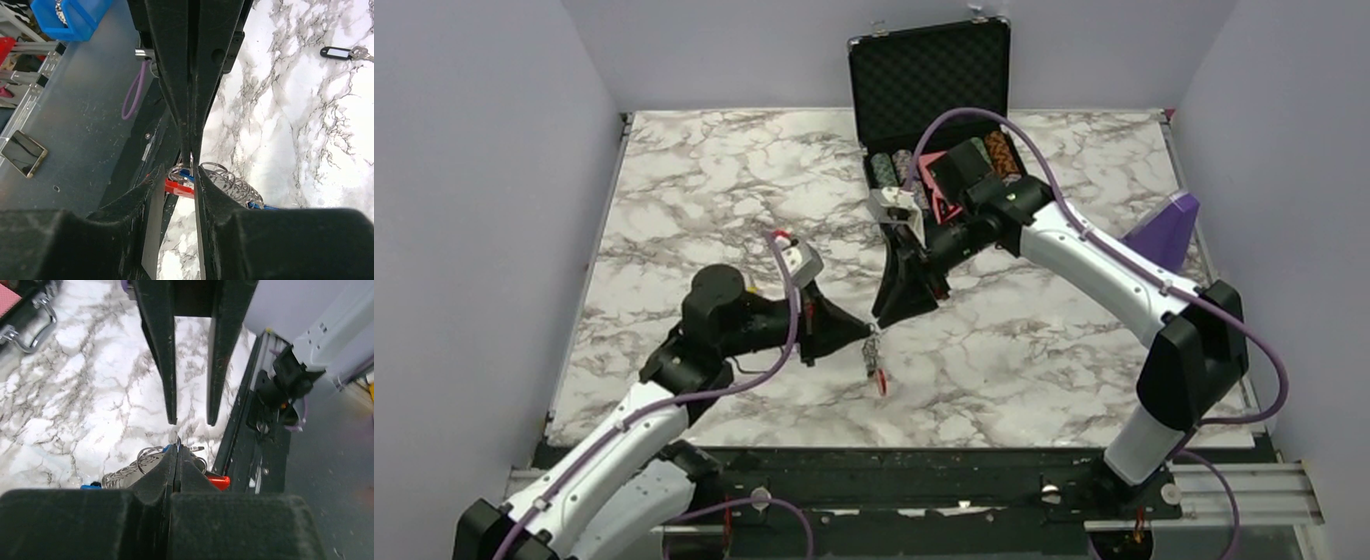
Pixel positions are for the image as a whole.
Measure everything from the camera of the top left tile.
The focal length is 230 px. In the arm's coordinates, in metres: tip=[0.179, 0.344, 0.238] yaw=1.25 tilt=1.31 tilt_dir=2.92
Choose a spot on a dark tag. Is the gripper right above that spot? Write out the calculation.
Dark tag: at (337, 52)
Spot straight below the gripper: (239, 212)
Gap right in the picture ≈ 0.186 m
Gap up in the picture ≈ 0.236 m
Picture right, in the arm's axes = (cos(yaw), sin(yaw)) = (cos(1.25), sin(1.25)) = (0.315, 0.949)
Picture up, in the arm's axes = (-sin(yaw), cos(yaw)) = (-0.949, 0.315)
Move = gap right · picture right + gap up · picture up = 0.186 · (0.315, 0.949) + 0.236 · (-0.949, 0.315) = (-0.165, 0.251) m
Goal = tip + move = (0.179, 0.344) + (-0.165, 0.251) = (0.014, 0.595) m
Length of the move = √((-0.165)² + 0.251²) = 0.300 m
Lined up (within 0.02 m)? 0.300 ≥ 0.02, so no
